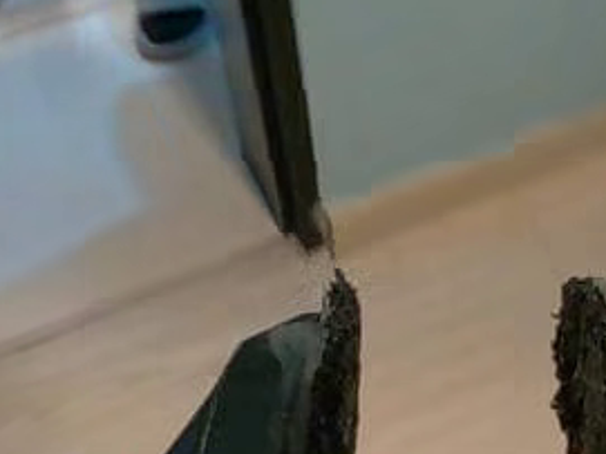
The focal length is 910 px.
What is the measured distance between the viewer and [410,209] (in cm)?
94.0

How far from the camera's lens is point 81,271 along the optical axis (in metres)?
0.97

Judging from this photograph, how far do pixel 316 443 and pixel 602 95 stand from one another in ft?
3.04

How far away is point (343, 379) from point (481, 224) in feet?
2.89

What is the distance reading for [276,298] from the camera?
36.20 inches

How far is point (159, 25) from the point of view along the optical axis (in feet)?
3.87

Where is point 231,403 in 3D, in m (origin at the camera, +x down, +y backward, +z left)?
(0.015, -0.078, 0.006)

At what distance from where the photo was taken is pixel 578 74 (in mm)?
896

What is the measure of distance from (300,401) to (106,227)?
3.129 ft

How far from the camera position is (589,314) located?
9.9 cm

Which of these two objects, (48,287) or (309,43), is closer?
(309,43)

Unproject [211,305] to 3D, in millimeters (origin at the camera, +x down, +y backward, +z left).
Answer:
(79, -923, 91)

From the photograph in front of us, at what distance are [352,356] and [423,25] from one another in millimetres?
732

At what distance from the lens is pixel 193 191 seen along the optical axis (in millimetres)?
1021

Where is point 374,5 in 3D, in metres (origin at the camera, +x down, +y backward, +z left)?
(-0.185, -0.767, -0.061)

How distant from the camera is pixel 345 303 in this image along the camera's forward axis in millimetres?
99

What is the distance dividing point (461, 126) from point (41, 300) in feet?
1.52

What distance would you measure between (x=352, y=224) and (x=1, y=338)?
0.37 metres

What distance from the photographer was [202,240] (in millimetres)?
975
